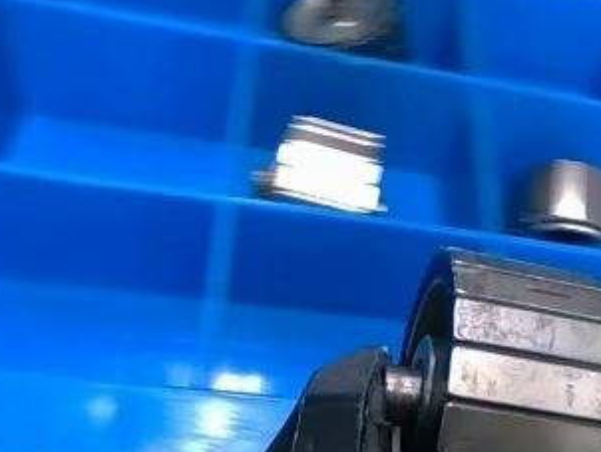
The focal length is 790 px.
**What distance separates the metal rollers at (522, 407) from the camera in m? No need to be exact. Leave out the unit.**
0.08

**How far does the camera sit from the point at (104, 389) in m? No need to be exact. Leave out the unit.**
0.10

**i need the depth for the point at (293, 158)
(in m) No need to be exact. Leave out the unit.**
0.16

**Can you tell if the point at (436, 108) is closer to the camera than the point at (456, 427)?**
No

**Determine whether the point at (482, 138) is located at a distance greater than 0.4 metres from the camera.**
No

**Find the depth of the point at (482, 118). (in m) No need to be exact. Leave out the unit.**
0.18

